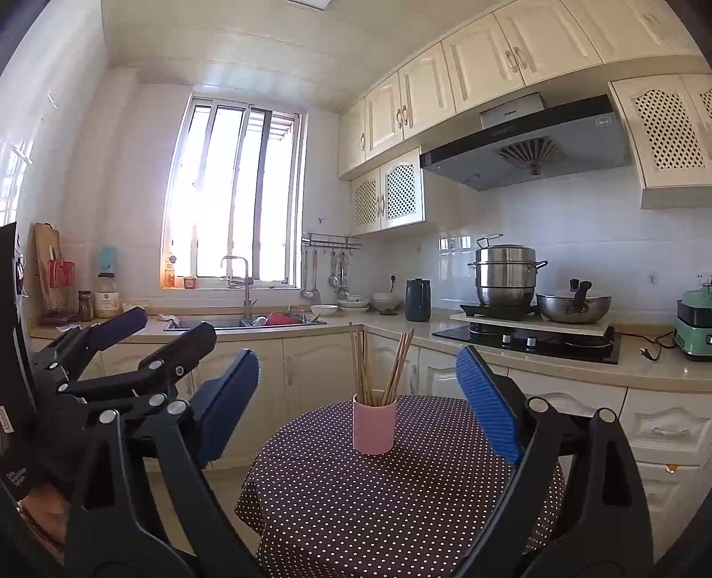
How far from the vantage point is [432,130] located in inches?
49.12

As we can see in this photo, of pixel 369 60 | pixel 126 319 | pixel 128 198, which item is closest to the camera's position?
pixel 126 319

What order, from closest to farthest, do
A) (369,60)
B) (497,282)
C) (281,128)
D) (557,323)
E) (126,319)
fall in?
(126,319) < (557,323) < (497,282) < (369,60) < (281,128)

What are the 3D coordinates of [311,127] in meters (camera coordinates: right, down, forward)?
(-0.362, -1.155, 1.925)

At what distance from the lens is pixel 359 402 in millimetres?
491

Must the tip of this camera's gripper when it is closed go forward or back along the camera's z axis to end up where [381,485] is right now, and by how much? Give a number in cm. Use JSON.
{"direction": "forward", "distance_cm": 22.1}

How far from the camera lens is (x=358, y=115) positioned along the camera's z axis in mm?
1796

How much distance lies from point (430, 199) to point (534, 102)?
80.7cm

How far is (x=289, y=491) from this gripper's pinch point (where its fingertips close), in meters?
0.381

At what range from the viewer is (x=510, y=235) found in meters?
1.328

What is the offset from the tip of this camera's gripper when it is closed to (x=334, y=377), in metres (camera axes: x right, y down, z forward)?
(-0.121, 0.490, 1.209)

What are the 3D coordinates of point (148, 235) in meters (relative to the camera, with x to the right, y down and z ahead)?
(-1.269, -0.238, 1.304)

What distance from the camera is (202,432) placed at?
0.215 ft

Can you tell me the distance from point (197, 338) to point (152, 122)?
201.6cm

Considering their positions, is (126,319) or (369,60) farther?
(369,60)

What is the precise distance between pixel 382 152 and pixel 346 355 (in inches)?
47.24

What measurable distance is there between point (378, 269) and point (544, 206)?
1350 mm

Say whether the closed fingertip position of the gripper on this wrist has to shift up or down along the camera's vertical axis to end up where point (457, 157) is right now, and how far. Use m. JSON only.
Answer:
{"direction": "up", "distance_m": 0.539}

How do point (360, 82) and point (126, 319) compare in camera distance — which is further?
point (360, 82)

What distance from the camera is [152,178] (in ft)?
4.270

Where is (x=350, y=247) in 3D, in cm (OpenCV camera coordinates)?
(-5.6, -20.6, 207.8)

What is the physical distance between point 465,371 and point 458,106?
4.360 ft

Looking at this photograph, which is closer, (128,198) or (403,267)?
(128,198)

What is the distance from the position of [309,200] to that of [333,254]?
43.5 cm

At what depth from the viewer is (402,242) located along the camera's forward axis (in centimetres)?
206.9

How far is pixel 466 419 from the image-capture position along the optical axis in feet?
1.828

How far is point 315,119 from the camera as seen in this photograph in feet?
6.368
